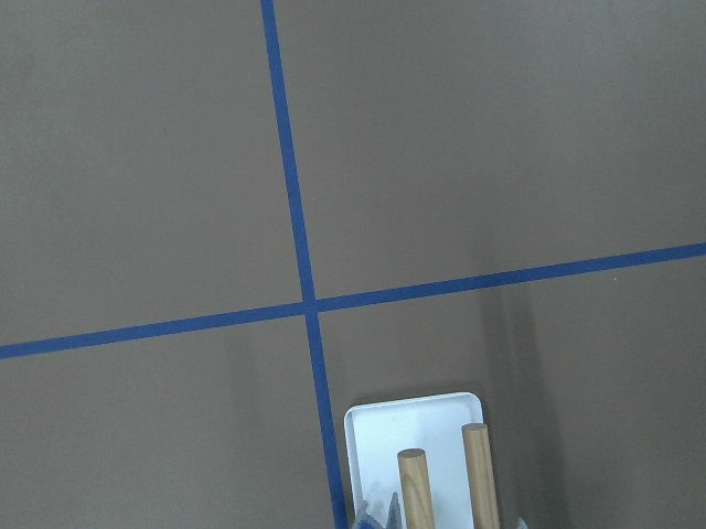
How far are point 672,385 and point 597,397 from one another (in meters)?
0.062

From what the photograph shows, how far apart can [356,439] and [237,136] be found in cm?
25.8

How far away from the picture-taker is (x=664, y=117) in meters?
0.418

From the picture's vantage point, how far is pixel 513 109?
416mm

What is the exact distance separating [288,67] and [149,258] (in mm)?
189

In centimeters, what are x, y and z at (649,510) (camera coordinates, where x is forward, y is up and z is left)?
(40.3, -19.3, -23.4)

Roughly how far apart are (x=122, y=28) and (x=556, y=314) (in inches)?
16.47

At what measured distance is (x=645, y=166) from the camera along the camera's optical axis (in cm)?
41.6

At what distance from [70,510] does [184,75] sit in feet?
1.163

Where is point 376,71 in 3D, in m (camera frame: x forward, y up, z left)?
(0.416, 0.159, -0.019)

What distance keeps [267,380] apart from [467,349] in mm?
159

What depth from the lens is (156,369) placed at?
0.402m

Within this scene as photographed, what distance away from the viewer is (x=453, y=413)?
402 mm

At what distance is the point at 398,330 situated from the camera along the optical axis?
407 mm

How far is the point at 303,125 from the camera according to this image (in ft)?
1.354

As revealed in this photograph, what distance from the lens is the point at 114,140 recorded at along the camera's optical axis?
1.344 feet

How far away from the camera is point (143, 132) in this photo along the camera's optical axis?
410 mm

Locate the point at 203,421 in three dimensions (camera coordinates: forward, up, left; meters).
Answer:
(0.401, -0.120, 0.117)
